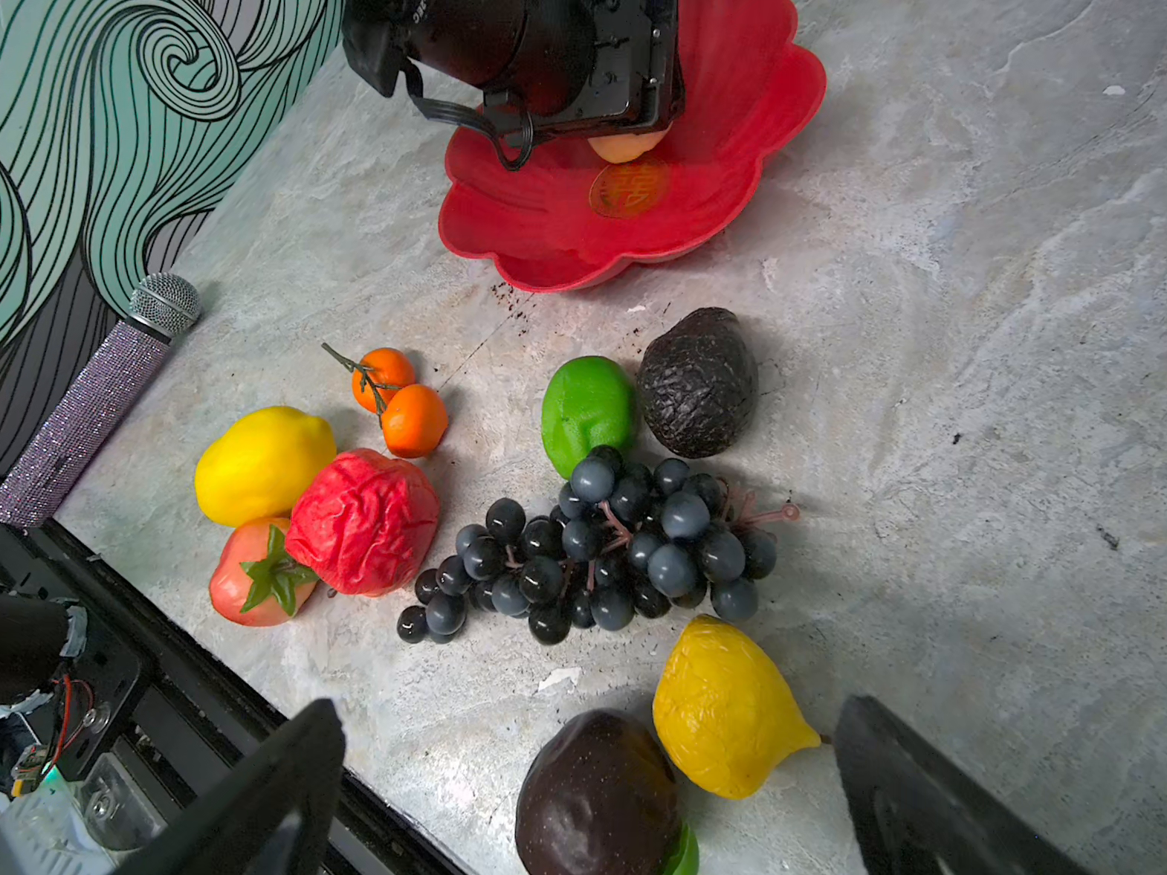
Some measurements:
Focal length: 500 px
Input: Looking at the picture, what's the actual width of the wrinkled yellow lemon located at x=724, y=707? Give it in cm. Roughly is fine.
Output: 5 cm
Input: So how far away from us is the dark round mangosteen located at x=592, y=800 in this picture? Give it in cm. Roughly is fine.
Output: 17 cm
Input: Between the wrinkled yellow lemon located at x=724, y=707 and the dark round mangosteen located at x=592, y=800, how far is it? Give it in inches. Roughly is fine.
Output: 2 in
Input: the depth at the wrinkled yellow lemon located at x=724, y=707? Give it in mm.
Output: 168 mm
